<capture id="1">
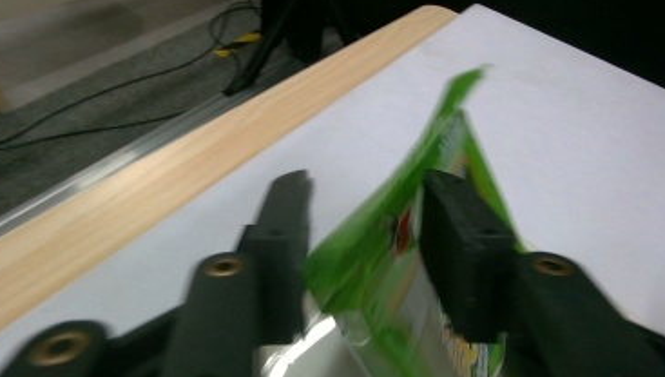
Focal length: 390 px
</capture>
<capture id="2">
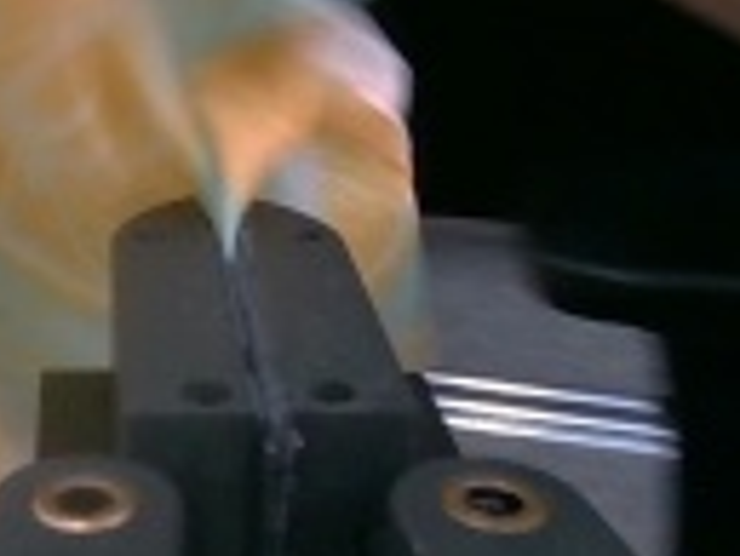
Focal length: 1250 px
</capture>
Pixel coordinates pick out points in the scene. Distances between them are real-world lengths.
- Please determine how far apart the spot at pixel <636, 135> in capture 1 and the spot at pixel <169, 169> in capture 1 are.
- about 36.5 cm
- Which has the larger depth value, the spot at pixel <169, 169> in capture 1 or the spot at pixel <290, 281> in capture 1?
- the spot at pixel <169, 169> in capture 1
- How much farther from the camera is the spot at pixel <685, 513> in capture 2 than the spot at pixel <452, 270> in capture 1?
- 39.1 cm
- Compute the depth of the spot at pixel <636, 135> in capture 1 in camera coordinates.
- about 32.4 cm
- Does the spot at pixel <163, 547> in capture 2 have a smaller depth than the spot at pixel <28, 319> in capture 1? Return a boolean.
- true
